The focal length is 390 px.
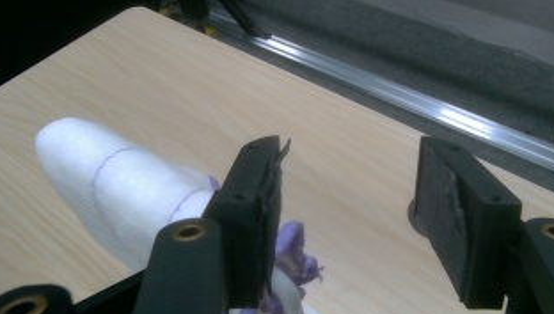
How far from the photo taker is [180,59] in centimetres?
53.0

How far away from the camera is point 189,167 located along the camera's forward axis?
1.381ft

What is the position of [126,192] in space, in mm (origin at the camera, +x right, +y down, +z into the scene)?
(-62, 15, 168)

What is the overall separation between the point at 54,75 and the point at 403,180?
1.560 feet

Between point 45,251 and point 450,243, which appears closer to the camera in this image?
point 450,243

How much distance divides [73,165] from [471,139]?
1145 mm

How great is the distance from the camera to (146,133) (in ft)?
1.501

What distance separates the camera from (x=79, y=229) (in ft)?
1.297

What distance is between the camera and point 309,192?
0.383 metres

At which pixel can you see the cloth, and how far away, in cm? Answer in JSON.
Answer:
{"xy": [116, 181], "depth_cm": 17.1}

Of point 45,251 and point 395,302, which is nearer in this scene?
point 395,302

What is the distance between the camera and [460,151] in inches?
3.49

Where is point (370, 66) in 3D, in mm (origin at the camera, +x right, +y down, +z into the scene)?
(334, -324, 1345)

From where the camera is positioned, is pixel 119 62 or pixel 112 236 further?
pixel 119 62

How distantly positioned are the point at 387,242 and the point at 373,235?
1.4 centimetres

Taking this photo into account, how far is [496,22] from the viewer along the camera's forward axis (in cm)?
139.1

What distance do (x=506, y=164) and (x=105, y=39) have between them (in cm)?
103.6

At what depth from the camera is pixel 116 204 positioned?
0.560 ft
